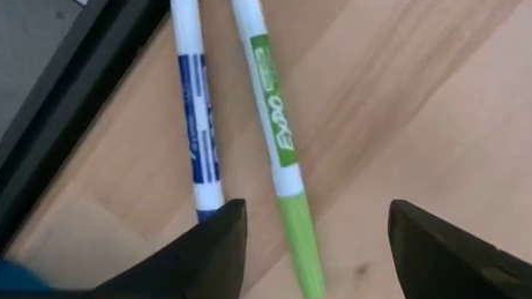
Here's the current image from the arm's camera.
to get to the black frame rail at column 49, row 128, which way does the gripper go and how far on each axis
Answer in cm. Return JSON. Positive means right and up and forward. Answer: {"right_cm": -10.6, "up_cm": 1.6, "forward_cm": 5.3}
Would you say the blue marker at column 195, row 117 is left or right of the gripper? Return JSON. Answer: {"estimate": "left"}
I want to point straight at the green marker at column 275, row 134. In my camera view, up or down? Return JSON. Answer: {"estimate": "up"}
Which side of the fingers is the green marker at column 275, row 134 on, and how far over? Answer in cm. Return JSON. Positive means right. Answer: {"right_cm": -1.3}
